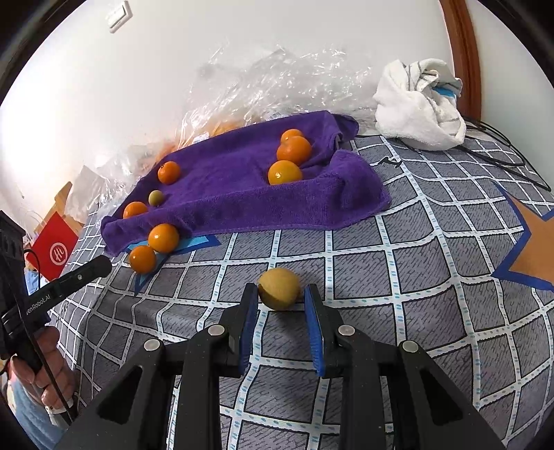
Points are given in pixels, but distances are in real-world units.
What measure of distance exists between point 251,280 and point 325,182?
9.1cm

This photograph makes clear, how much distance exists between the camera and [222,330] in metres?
0.077

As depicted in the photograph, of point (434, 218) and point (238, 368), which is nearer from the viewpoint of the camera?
point (238, 368)

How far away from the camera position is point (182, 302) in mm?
157

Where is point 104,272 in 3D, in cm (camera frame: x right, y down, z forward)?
(-17.3, 3.6, 15.4)

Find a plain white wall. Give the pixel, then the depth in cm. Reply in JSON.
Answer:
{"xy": [172, 69], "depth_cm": 36.0}

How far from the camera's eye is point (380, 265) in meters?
0.130

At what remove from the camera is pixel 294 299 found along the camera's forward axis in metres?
0.119

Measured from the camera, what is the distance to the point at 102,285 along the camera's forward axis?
0.203 metres

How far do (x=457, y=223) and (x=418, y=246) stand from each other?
0.150 ft

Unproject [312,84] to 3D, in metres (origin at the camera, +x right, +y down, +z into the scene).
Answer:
(0.061, -0.295, 0.337)

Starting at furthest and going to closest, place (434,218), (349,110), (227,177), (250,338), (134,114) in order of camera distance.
(134,114)
(349,110)
(227,177)
(434,218)
(250,338)

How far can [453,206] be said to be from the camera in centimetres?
13.8

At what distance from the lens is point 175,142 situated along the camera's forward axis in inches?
17.74

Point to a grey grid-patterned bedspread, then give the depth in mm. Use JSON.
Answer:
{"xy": [415, 277], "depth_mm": 115}

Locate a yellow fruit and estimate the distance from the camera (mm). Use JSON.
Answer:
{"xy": [278, 288], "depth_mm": 118}

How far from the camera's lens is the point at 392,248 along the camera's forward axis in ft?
0.444

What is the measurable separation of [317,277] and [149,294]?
158mm

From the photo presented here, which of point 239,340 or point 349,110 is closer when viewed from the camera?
point 239,340

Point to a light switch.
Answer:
(119, 15)
